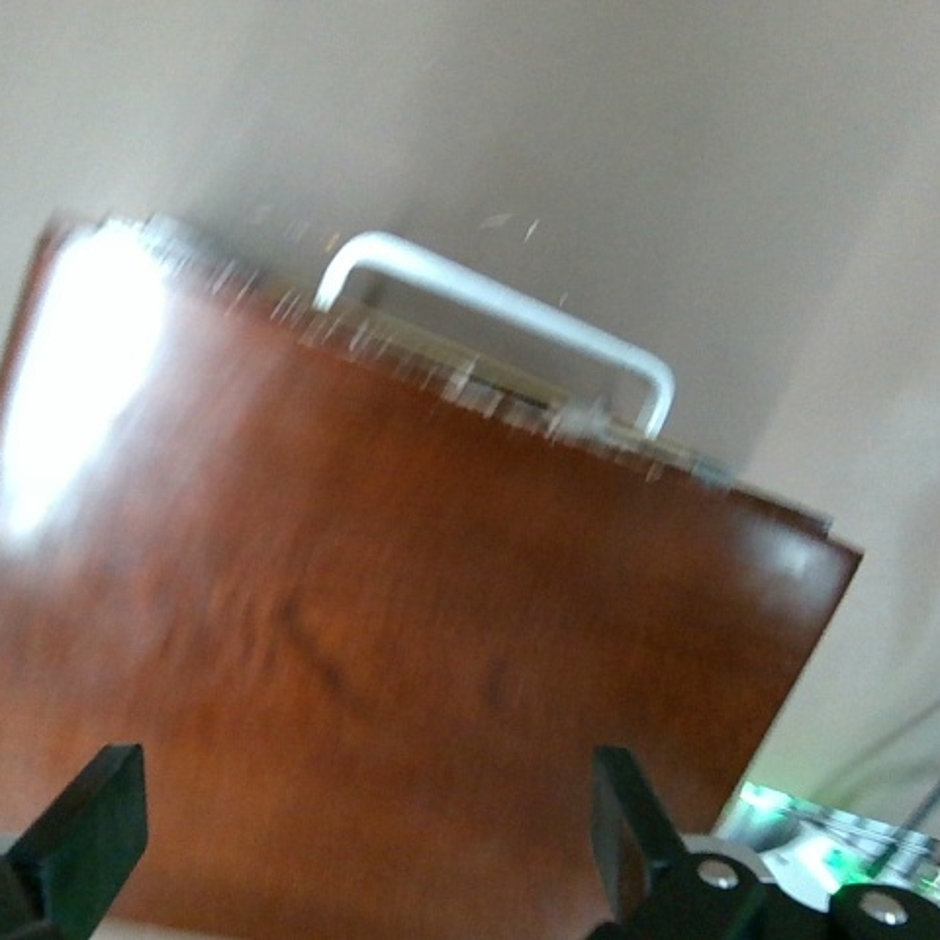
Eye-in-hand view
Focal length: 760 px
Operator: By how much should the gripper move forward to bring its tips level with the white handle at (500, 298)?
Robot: 326 millimetres
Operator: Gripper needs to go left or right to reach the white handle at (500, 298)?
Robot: Right
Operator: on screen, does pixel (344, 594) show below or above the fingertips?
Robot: Above
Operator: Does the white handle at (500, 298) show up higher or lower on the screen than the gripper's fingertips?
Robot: Higher
